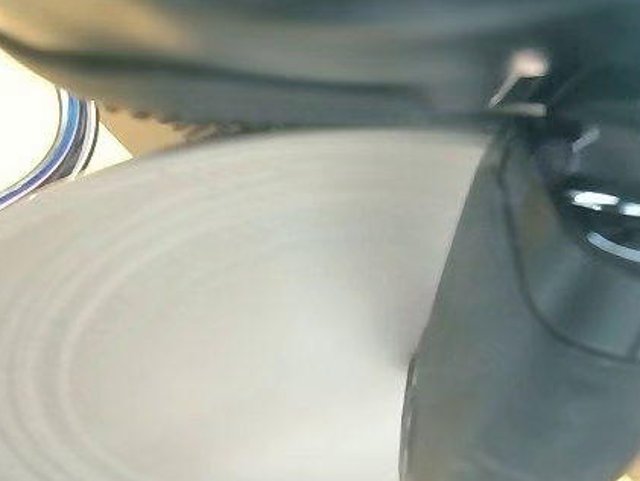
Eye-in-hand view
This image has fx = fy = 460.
Estimate how far from the lens the surface at (491,443) is.
(A) 2 inches
(B) 1 inch
(C) 4 inches
Answer: A
depth from camera for the surface at (43,405)
(A) 8 inches
(B) 4 inches
Answer: B
how far away is the surface at (412,186) from the camera in this shot
(A) 3 inches
(B) 1 inch
Answer: A
